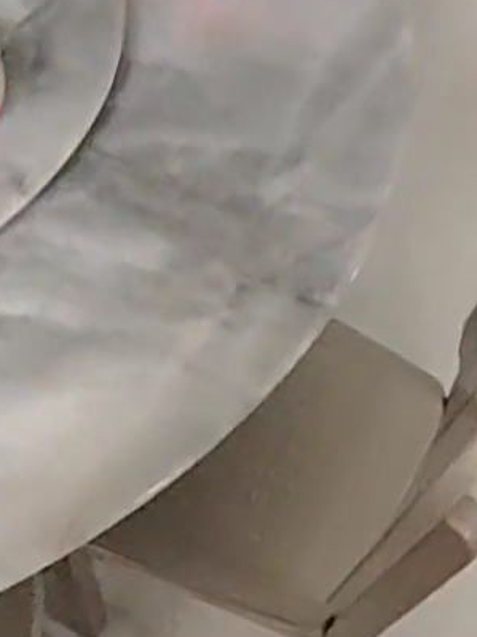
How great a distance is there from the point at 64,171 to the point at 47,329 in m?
0.15

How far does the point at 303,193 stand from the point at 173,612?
2.520 ft

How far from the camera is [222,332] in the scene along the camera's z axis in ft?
2.24

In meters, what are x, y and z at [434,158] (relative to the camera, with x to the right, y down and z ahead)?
(0.396, -0.316, 1.925)

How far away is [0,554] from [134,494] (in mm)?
96

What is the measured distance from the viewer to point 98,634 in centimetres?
125.5

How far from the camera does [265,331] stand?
68.3 centimetres

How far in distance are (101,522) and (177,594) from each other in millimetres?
761

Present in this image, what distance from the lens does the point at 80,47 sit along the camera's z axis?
83.0 centimetres

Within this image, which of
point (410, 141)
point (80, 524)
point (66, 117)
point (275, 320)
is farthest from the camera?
point (410, 141)

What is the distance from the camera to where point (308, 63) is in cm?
89.7

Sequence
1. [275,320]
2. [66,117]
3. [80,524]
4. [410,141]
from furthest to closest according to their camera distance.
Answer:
[410,141] → [66,117] → [275,320] → [80,524]

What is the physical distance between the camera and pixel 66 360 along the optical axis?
665mm

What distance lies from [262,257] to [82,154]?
0.18 meters

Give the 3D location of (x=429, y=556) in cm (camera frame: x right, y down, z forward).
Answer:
(12.9, 16.0, 60.2)

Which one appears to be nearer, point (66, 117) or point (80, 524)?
point (80, 524)

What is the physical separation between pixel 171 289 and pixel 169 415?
4.61 inches

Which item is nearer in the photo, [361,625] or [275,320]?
[275,320]

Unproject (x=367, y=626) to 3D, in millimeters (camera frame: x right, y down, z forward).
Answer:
(118, 282, 809)

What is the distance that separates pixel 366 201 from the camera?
2.502 feet

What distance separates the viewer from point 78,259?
2.371 ft

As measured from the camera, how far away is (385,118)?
851 millimetres
